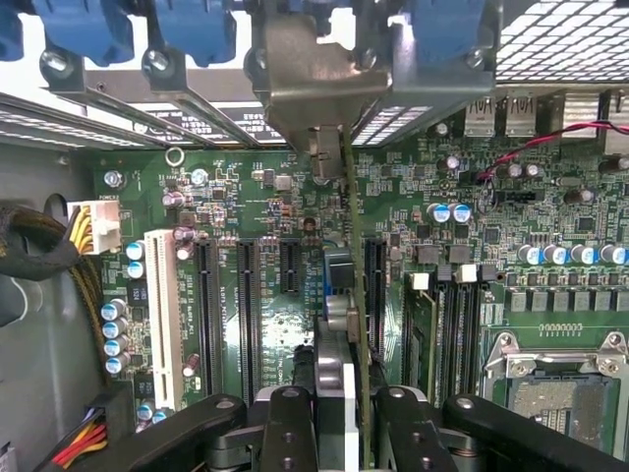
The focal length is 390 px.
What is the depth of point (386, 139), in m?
0.150
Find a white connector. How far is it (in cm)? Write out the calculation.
Pixel: (103, 226)
Edges: (93, 200), (96, 254)
Span in pixels = √((96 - 93)² + (254 - 200)²) = 54 px
Real span ≈ 2.3 cm
Depth = focal length · real span / span in pixels = 390 · 2.3 / 54 = 16.6 cm
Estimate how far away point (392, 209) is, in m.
0.187
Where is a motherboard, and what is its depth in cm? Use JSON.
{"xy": [496, 299], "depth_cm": 19.2}
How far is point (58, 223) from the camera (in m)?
0.161
